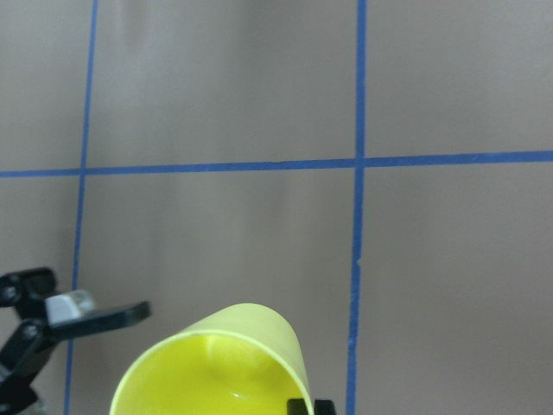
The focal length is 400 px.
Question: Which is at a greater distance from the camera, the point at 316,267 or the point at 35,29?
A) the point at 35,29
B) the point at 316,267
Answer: A

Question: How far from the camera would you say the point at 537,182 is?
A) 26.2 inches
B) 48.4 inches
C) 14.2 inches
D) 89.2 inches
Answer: C

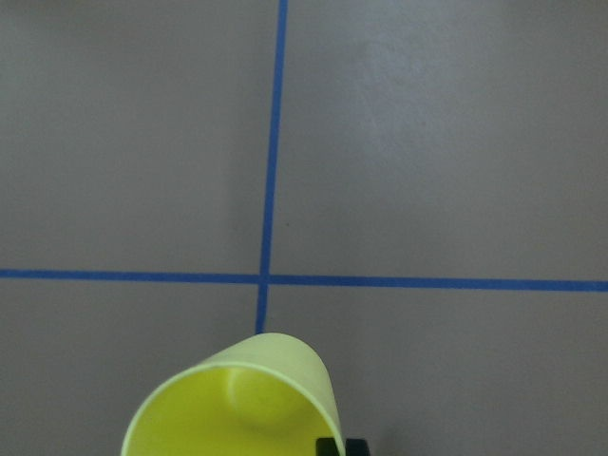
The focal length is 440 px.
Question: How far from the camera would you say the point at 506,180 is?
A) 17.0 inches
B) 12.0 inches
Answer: A

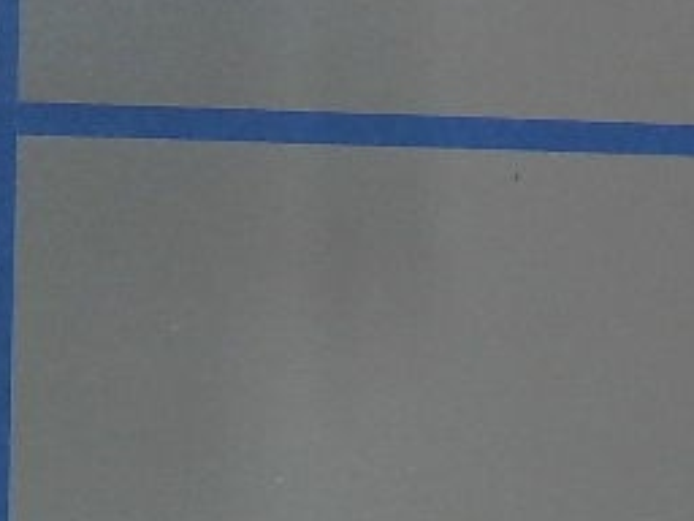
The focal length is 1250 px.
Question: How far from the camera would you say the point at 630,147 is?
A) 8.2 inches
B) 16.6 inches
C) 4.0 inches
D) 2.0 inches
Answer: B

